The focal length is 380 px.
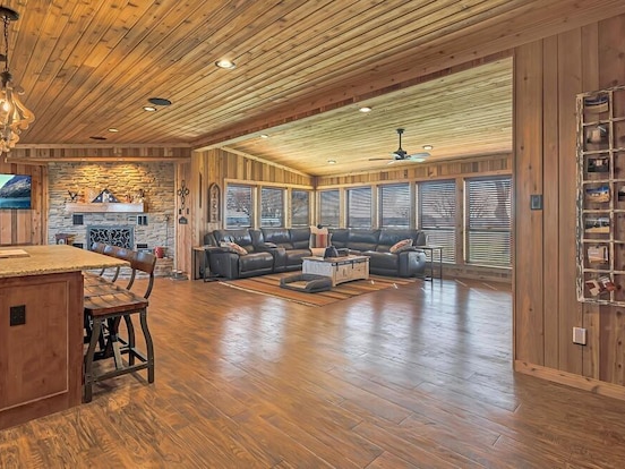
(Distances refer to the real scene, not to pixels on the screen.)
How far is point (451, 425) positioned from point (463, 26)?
288cm

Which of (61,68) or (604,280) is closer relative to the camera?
(604,280)

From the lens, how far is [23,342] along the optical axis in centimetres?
221

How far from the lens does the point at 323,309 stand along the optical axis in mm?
5064

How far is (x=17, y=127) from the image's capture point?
302cm

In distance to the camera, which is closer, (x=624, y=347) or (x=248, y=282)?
(x=624, y=347)

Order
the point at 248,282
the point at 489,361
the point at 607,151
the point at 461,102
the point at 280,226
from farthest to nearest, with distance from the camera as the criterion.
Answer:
the point at 280,226
the point at 248,282
the point at 461,102
the point at 489,361
the point at 607,151

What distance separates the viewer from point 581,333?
282 cm

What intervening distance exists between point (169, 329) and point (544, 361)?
355 cm

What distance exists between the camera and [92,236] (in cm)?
762

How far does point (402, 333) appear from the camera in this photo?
160 inches

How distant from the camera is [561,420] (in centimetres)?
234

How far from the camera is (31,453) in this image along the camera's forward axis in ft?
6.26

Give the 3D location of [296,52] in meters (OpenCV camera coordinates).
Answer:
(-0.16, -1.67, 3.48)

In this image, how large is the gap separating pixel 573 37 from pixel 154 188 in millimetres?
7328

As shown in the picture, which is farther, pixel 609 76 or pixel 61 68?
pixel 61 68

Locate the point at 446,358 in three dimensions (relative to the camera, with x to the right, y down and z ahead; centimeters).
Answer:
(117, 108, 336)

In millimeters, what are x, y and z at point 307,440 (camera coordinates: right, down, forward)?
(-31, 1138, 2098)

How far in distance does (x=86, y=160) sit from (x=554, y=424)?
8.28 m

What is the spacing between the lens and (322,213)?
36.1 feet

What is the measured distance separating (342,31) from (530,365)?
120 inches

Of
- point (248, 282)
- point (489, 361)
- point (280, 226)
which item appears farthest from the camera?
point (280, 226)

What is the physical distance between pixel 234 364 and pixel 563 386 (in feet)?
8.19
